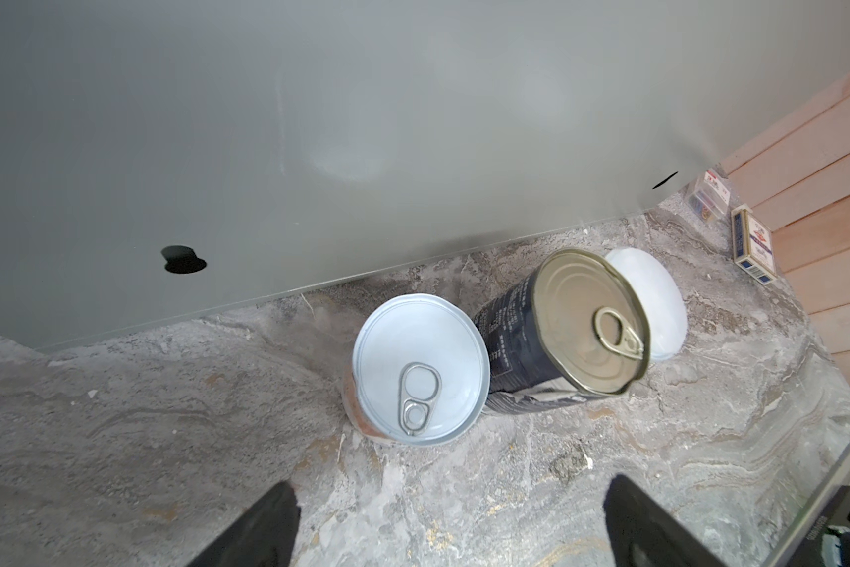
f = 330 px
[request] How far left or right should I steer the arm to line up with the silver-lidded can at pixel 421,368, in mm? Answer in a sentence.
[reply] To be in line with the silver-lidded can at pixel 421,368, the fingertips should slide 14 millimeters to the left.
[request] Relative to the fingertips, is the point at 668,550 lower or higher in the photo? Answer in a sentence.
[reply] The point at 668,550 is lower in the photo.
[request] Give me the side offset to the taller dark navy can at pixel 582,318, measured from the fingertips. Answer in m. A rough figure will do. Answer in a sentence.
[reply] Centering the tool tip on the taller dark navy can at pixel 582,318 calls for a sideways translation of 0.07 meters to the right.
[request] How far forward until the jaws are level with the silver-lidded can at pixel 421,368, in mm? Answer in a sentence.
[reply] The axial distance from the jaws to the silver-lidded can at pixel 421,368 is 81 millimeters.
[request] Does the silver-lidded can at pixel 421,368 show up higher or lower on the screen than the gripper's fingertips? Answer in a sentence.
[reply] The silver-lidded can at pixel 421,368 is higher in the picture.
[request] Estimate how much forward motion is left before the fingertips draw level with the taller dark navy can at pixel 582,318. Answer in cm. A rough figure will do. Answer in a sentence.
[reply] Along the gripper's pointing direction, the taller dark navy can at pixel 582,318 lies ahead of the fingertips by 9 centimeters.
